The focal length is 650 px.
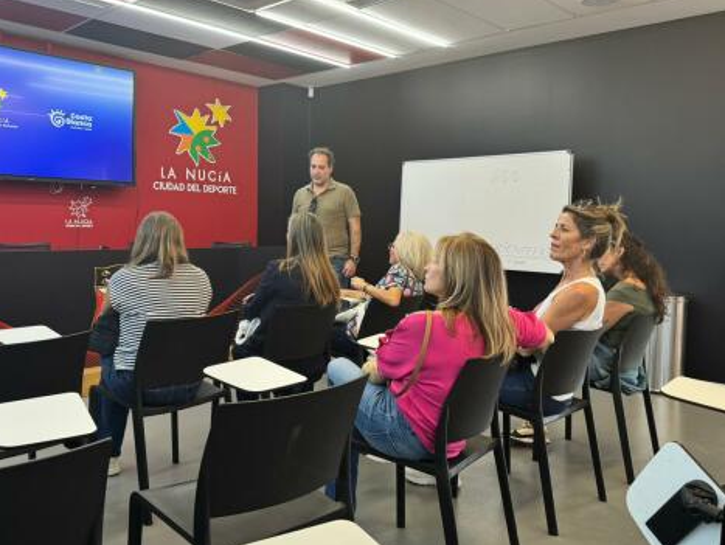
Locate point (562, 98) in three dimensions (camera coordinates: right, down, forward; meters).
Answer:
(1.68, -1.46, 5.43)

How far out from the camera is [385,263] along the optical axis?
6843mm

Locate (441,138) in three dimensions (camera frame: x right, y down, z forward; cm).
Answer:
(76, -129, 626)

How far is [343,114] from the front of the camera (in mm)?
7093

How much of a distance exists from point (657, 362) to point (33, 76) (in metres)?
5.57

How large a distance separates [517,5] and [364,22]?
3.83 feet

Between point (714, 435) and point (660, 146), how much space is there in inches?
89.4

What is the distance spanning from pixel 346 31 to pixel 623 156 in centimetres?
242

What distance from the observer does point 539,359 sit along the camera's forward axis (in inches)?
101

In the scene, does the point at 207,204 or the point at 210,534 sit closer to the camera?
the point at 210,534

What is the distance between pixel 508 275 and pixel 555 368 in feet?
11.1

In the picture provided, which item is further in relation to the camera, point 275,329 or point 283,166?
point 283,166

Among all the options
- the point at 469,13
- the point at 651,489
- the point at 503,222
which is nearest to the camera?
the point at 651,489

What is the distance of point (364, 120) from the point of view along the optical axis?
6911mm

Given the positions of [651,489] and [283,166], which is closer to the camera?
[651,489]

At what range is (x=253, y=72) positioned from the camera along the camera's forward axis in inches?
261

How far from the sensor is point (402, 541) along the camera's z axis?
7.79 feet

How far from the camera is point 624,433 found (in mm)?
2918

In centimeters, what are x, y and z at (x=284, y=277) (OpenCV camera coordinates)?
(-36, 2, 297)

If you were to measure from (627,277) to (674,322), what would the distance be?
6.05 feet

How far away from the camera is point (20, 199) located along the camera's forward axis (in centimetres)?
570

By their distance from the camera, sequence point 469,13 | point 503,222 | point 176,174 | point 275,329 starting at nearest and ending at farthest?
point 275,329 < point 469,13 < point 503,222 < point 176,174

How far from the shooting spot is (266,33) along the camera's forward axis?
528 centimetres
